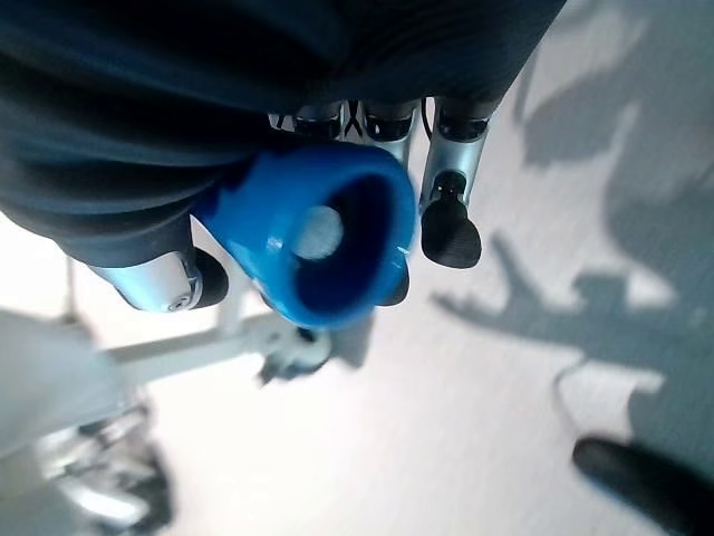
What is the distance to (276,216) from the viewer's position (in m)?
0.07

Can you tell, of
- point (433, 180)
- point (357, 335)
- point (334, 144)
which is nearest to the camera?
point (334, 144)

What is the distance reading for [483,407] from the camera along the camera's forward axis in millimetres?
468

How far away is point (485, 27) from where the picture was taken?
67mm

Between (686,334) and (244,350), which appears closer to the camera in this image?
(686,334)

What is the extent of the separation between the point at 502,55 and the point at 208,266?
9.1 cm

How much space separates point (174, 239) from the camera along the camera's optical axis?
0.08 m

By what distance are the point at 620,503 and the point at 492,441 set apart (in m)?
0.14

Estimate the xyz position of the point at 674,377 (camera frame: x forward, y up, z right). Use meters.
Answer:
(0.333, -0.091, 0.320)

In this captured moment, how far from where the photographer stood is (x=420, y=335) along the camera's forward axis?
0.51m

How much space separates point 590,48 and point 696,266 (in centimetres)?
23.1

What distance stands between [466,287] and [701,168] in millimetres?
239

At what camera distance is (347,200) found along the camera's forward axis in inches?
3.30

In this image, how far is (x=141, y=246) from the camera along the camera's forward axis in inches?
2.91

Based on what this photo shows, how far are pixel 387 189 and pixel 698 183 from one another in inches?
15.01

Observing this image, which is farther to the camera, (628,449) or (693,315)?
(628,449)

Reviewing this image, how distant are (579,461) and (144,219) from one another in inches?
19.76

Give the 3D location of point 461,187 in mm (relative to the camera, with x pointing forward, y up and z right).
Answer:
(126, 34, 43)

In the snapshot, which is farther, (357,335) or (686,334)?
(357,335)

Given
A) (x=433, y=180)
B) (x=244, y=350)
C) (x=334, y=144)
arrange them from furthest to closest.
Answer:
(x=244, y=350), (x=433, y=180), (x=334, y=144)

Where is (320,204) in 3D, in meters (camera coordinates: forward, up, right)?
(0.076, 0.017, -0.004)

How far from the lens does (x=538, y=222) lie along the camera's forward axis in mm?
390

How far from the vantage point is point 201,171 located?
6.4 cm
